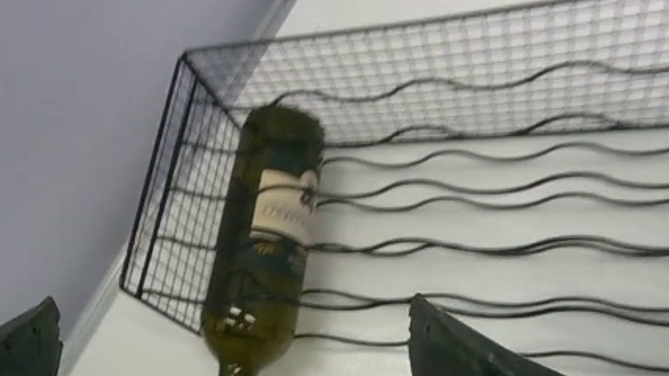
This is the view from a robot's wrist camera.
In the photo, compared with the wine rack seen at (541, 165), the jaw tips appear lower.
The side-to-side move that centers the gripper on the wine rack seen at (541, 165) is 233 mm right.
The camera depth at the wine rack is 485 mm.
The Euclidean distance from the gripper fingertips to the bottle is 314 mm.
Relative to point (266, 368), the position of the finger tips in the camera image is higher.
